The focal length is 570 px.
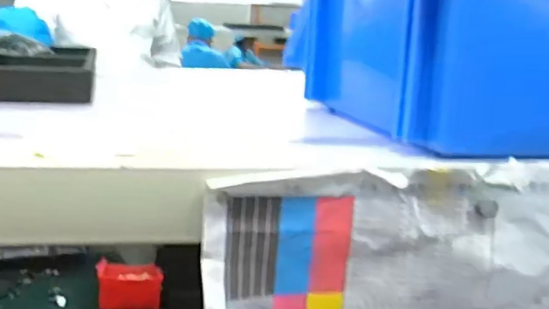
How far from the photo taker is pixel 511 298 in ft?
1.437

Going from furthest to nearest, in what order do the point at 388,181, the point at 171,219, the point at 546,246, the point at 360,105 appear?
the point at 360,105
the point at 546,246
the point at 388,181
the point at 171,219

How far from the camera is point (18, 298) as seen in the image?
42.86 inches

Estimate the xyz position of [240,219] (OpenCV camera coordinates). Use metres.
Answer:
(-0.022, 0.040, 0.366)

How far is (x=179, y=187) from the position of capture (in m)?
0.350

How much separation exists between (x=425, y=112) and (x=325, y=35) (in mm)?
216

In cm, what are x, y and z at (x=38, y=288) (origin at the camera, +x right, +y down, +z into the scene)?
(-48.2, 27.5, 114.0)

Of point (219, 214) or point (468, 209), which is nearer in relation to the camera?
point (219, 214)

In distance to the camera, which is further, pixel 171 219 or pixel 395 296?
pixel 395 296

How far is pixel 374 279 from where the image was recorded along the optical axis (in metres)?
0.409

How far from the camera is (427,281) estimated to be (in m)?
0.416

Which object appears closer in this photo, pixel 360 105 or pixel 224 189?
pixel 224 189

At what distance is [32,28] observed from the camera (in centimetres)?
128.9

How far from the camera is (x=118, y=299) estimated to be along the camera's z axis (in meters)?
1.100

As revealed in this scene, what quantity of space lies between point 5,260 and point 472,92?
1.110 meters

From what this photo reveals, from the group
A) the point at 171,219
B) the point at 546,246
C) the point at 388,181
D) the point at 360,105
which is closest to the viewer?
the point at 171,219

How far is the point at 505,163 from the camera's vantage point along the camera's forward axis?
16.29 inches

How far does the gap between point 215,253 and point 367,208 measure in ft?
0.339

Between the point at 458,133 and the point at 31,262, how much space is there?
1075 millimetres

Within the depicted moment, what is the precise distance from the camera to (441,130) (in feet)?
1.369

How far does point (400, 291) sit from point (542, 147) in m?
0.165

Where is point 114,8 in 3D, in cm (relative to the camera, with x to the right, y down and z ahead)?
(-50.1, -46.0, 172.3)

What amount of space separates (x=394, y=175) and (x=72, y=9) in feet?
4.884
